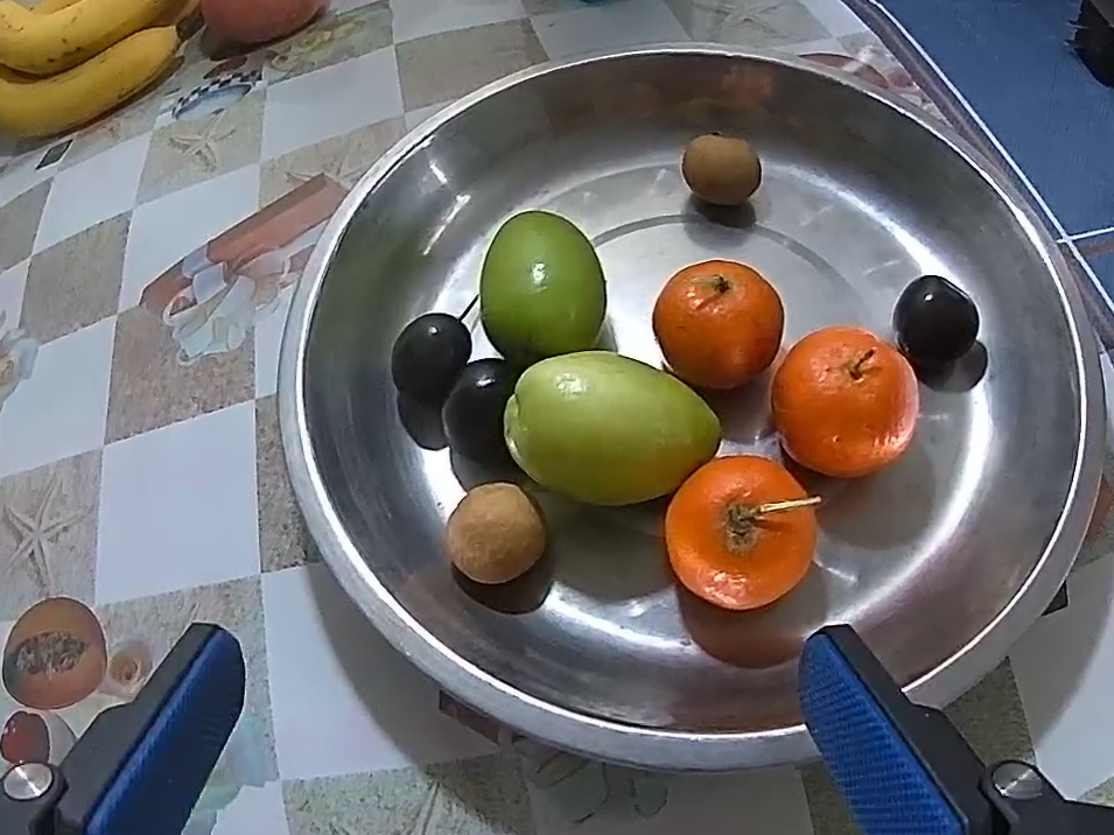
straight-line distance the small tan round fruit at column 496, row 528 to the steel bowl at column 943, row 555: 120mm.
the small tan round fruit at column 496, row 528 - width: 24mm.
